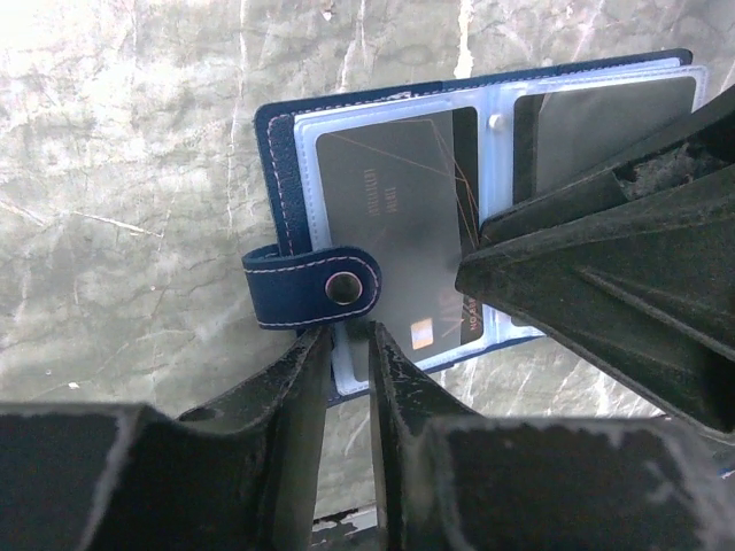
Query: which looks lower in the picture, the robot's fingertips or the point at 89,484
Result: The point at 89,484
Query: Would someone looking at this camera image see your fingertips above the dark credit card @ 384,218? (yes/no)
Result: No
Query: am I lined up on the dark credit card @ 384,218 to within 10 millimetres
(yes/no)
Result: No
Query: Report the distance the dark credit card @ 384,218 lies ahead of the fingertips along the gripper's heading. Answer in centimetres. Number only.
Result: 2.4
